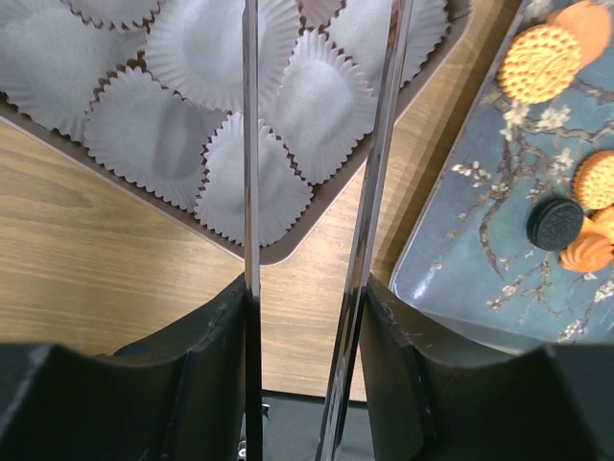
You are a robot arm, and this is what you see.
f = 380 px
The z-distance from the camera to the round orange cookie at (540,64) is 24cm.
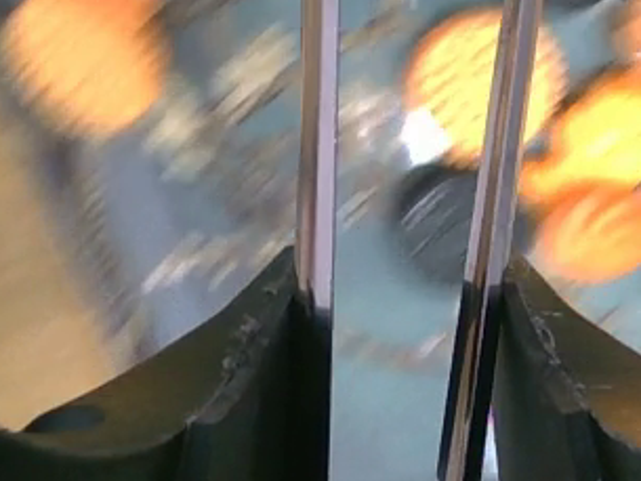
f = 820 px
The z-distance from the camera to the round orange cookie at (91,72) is 25cm.
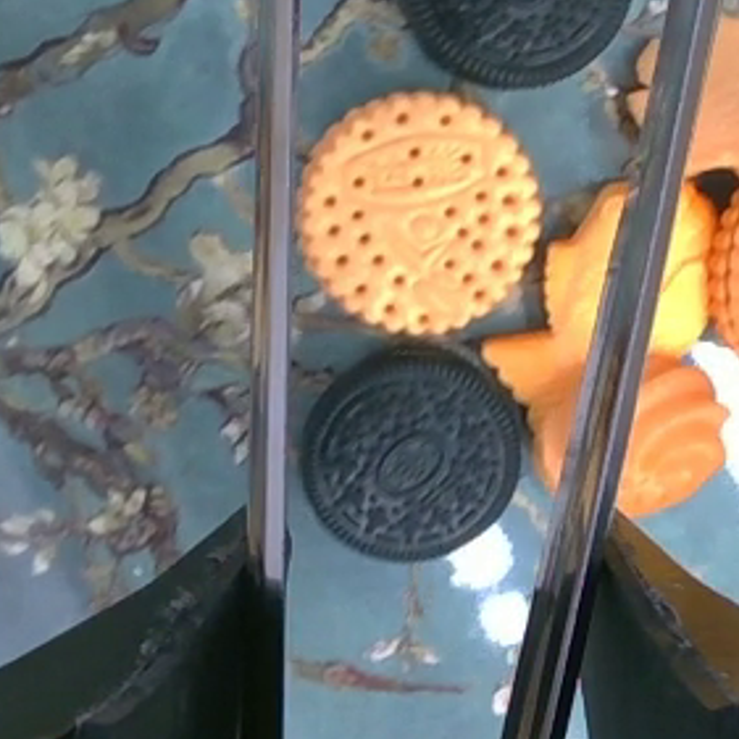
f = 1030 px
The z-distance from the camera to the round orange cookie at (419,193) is 20cm.
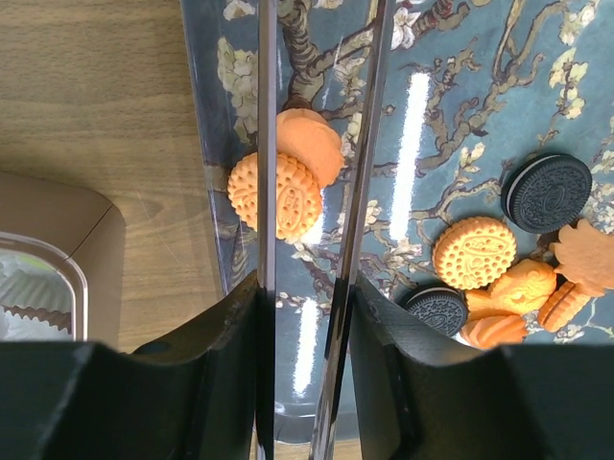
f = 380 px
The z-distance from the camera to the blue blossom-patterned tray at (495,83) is 18cm.
